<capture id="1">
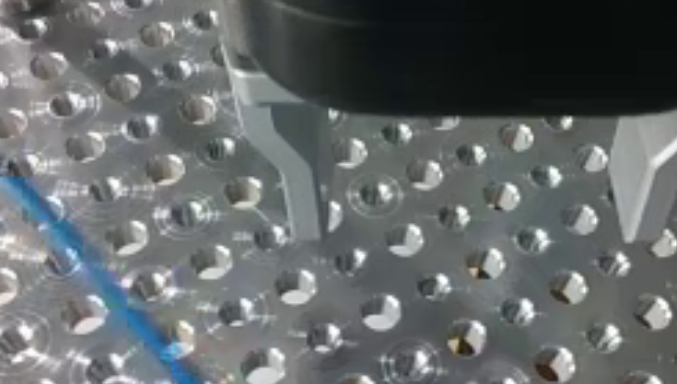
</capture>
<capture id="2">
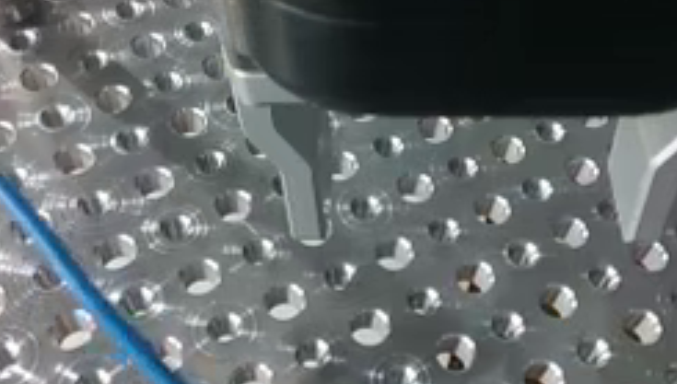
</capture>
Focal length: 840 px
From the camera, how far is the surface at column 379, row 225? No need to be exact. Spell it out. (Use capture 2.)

Twenty centimetres.

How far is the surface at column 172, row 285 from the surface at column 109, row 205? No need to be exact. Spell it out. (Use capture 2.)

Three centimetres.

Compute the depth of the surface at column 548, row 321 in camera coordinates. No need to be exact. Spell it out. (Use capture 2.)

Nineteen centimetres.

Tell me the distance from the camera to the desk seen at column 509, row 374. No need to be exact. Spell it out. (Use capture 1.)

Eighteen centimetres.

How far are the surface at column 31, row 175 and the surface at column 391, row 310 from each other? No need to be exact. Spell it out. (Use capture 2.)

Nine centimetres.

